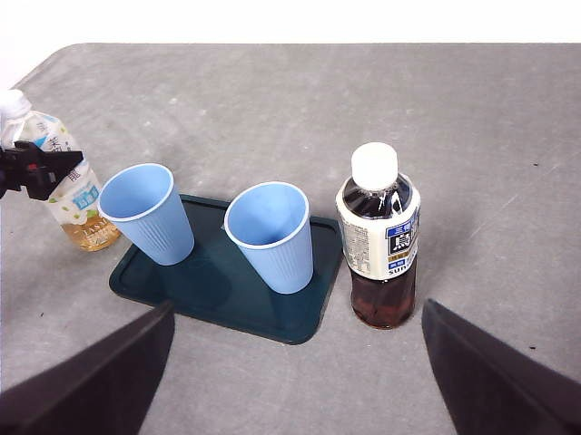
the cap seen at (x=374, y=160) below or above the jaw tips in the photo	Above.
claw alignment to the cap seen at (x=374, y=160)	5.1cm to the right and 0.8cm up.
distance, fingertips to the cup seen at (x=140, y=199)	40.9cm.
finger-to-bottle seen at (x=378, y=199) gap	17.5cm.
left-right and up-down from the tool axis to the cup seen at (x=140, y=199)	18.6cm to the left and 8.5cm down.
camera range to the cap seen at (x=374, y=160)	27.3cm.
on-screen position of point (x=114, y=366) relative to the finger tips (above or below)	Below.
